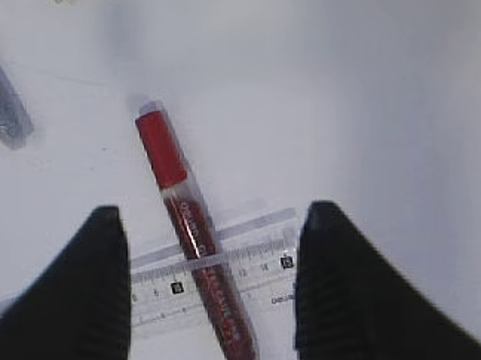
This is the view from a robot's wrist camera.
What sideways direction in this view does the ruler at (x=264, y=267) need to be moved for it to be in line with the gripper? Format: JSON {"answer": "left"}
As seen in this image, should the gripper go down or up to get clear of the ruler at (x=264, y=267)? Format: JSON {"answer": "up"}
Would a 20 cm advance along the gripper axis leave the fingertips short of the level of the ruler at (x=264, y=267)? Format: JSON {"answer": false}
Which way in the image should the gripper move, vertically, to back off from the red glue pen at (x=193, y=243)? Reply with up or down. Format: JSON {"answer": "up"}
